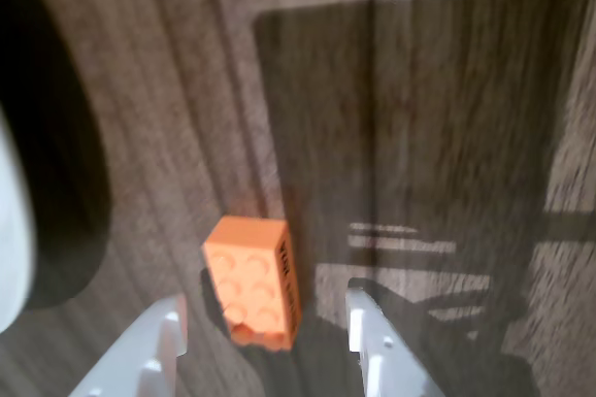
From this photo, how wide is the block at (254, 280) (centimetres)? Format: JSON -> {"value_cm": 2.1}
